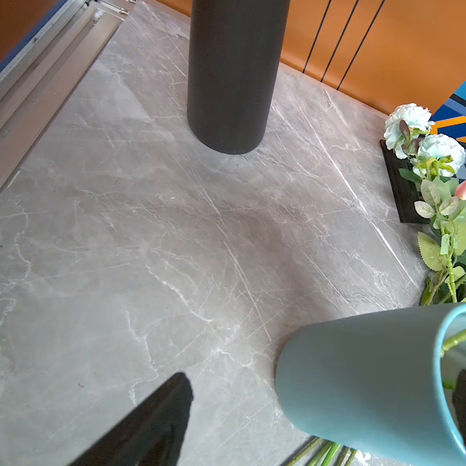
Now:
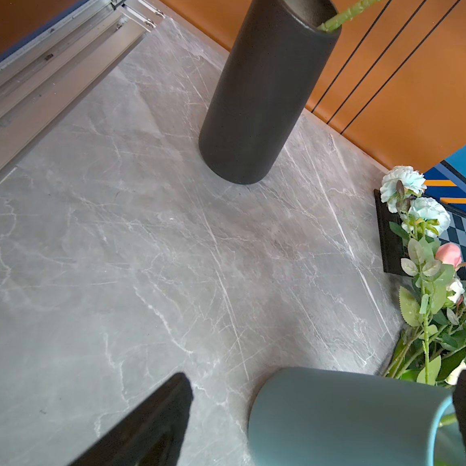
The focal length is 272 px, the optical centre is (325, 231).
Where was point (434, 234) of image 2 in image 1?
[450, 173]
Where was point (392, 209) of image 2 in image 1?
[400, 155]
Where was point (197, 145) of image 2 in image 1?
[187, 123]
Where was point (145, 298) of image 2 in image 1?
[159, 275]
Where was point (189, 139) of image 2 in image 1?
[179, 118]
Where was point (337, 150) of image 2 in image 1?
[335, 106]
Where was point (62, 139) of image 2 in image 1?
[57, 137]
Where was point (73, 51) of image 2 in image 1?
[55, 54]
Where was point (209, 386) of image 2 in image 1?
[233, 350]
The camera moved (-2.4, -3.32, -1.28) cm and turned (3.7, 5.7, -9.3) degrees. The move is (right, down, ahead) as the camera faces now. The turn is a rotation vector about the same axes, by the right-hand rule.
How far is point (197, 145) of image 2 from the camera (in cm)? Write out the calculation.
Match in image 1: (187, 123)
Lens distortion: small, but non-square pixels can throw off triangulation
Depth by eye ≈ 36.1 cm
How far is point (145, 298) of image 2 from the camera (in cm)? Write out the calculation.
Match in image 1: (159, 275)
Lens distortion: small
Without the rotation = (159, 275) rotated by (-3.7, -5.7, 9.3) degrees = (110, 265)
Disparity in x = 110 - 145 = -35 px
Pixels from centre = 110 - 325 = -215 px
Depth = (focal length * move right - pixels from centre * move ahead) / disparity = (272 * (-2.4) - (-215) * (-1.28)) / (-35) = (-652.8 - 275.2) / (-35) = -928 / (-35) = 26.5 cm
